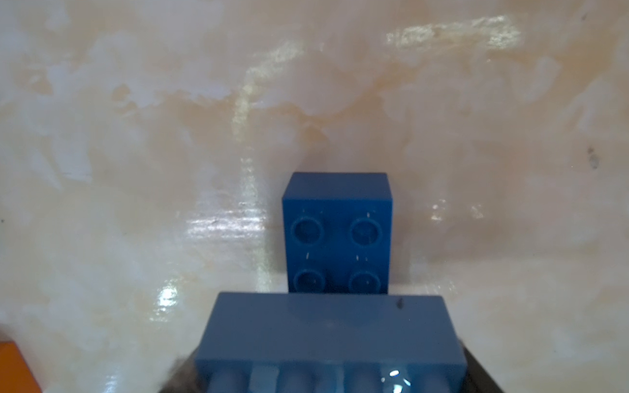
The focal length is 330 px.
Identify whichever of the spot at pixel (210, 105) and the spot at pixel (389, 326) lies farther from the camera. The spot at pixel (210, 105) is the more distant one.
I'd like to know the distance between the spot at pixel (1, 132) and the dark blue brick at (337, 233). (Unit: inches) Approximately 5 inches.
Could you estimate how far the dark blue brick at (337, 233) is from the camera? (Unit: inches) The depth is 4 inches.
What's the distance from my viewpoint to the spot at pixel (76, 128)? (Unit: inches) It's about 5 inches away.
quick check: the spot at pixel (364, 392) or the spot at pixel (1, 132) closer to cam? Going with the spot at pixel (364, 392).
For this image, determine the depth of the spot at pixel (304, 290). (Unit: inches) Approximately 4 inches.
